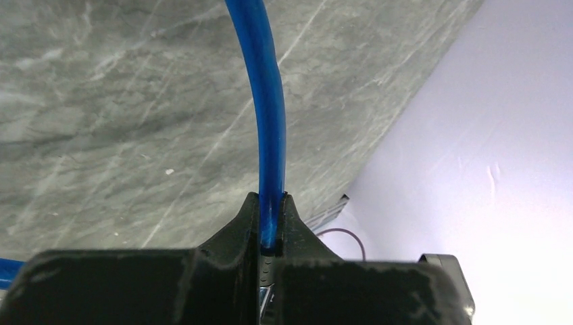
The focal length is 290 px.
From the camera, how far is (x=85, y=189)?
0.187m

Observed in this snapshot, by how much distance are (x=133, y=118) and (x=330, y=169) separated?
367mm

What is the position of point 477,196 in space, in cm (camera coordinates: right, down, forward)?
(37.4, 6.3, 56.5)

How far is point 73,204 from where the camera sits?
189 mm

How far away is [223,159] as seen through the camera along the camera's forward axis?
26.9 cm

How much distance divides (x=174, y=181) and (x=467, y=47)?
56.9 cm

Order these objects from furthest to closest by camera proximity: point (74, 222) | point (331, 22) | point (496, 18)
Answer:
point (496, 18)
point (331, 22)
point (74, 222)

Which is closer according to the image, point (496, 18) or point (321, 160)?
point (321, 160)

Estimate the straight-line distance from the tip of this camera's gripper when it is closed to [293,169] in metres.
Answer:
0.246

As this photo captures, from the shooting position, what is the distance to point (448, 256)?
0.211 metres

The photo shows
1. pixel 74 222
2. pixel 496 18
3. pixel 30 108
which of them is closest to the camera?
pixel 30 108

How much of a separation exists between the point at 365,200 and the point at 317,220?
0.141 m

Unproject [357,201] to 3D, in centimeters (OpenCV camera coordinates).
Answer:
(18.1, 9.4, 73.9)

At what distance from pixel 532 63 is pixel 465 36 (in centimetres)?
11.7

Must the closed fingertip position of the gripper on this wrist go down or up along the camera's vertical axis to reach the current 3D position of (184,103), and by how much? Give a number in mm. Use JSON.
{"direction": "up", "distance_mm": 58}

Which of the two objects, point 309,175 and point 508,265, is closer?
point 309,175

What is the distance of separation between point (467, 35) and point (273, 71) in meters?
0.577

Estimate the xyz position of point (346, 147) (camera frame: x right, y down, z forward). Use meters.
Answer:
(0.101, -0.028, 0.480)

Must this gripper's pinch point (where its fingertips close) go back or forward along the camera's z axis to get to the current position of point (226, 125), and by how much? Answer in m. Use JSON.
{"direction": "forward", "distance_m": 0.090}

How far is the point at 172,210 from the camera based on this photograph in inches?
10.53

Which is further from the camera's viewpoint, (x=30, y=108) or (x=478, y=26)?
(x=478, y=26)

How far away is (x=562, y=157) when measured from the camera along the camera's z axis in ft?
1.572

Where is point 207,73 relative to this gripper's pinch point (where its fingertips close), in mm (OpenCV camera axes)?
(-45, -77, 43)

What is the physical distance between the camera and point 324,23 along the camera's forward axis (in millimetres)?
238

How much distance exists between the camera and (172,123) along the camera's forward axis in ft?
0.656

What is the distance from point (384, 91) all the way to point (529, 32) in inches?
11.24

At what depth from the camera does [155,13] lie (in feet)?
0.477
